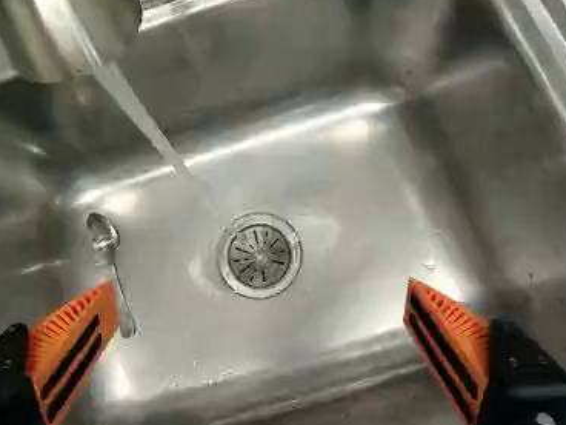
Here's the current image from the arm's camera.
### Check whether the camera can see a small spoon.
yes

### Where in the image do you see the drain, and how far from the camera (in centimetres)? Don't guess: give 'null' if it isn't shown.
(x=259, y=256), 50.0 cm

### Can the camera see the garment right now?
no

### Say the depth of the spot at (x=468, y=344). Answer in centimetres. Digits only.
13.6

